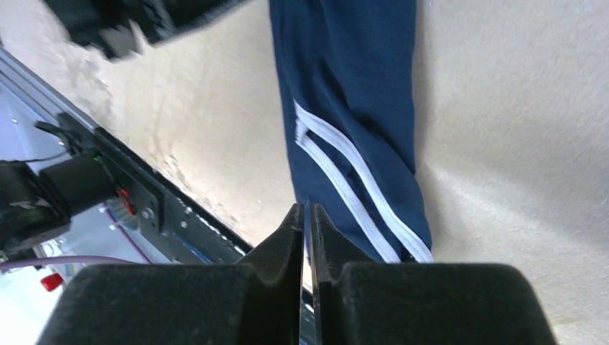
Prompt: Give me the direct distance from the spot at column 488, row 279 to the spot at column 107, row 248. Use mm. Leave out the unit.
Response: 614

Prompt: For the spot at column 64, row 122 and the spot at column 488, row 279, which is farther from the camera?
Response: spot at column 64, row 122

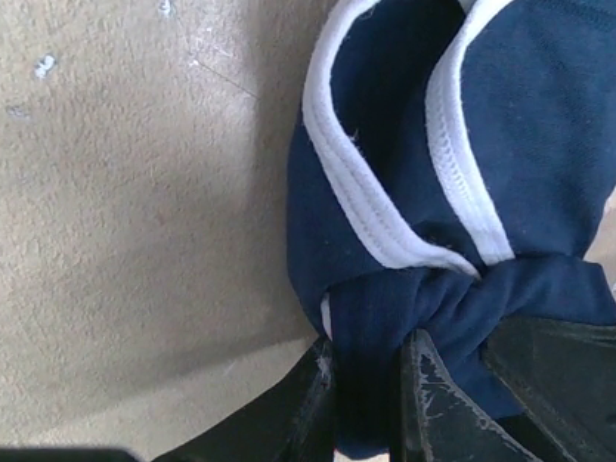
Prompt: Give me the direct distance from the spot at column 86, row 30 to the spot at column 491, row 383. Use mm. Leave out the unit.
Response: 115

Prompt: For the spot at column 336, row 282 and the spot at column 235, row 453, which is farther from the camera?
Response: spot at column 336, row 282

